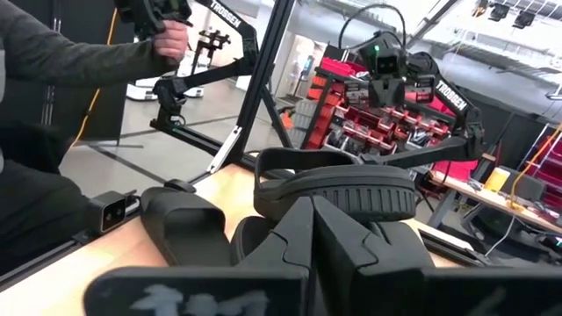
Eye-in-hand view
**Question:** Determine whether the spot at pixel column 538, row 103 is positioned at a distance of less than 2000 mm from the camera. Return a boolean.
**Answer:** false

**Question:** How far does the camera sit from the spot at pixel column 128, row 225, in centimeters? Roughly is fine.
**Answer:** 44 cm

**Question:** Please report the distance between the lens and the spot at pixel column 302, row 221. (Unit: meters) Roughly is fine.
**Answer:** 0.08 m

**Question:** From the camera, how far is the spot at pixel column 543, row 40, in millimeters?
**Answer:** 3411 mm

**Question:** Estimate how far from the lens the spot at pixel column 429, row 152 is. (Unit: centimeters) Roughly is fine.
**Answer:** 72 cm

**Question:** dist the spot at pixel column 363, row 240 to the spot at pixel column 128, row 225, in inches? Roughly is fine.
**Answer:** 18 in

